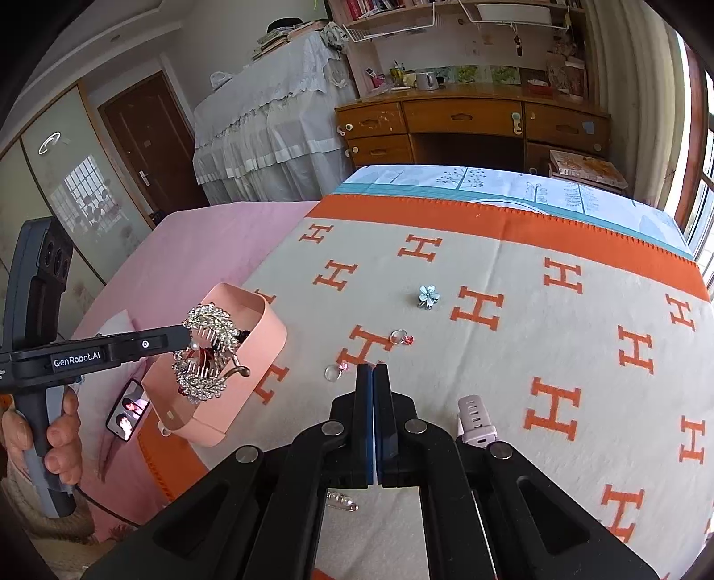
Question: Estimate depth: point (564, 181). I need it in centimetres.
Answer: 35.3

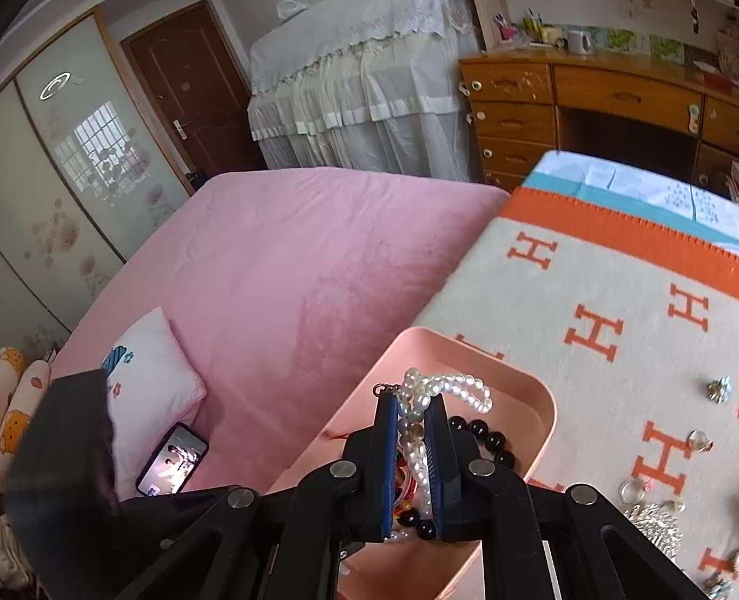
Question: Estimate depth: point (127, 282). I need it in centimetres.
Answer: 121.5

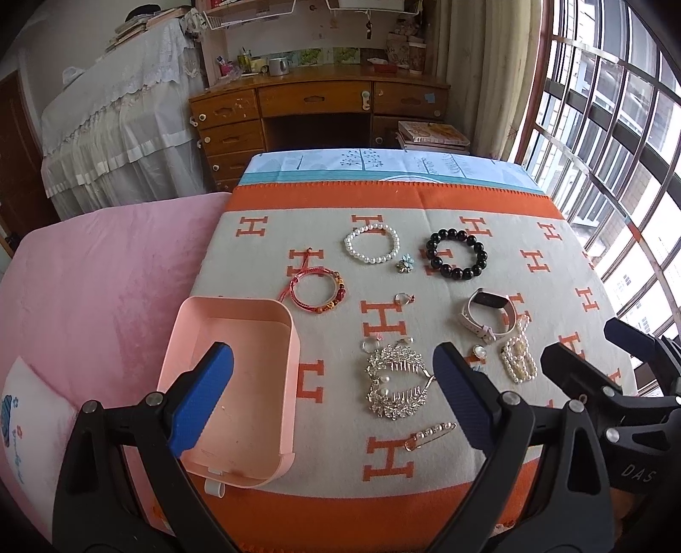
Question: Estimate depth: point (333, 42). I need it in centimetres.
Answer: 111.7

